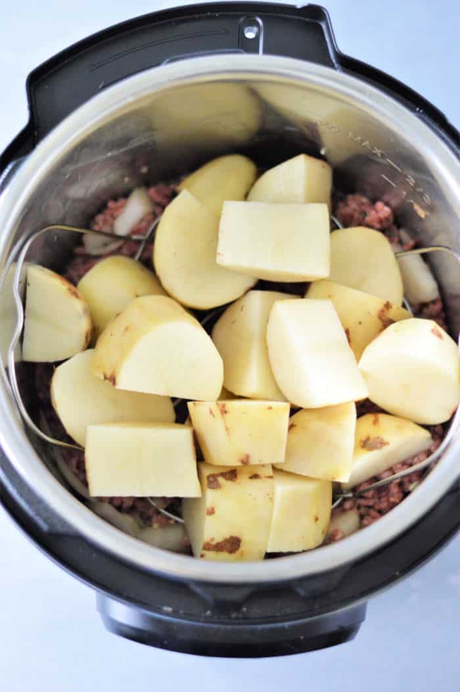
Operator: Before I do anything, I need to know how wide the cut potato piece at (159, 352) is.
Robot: Roughly 4.4 cm
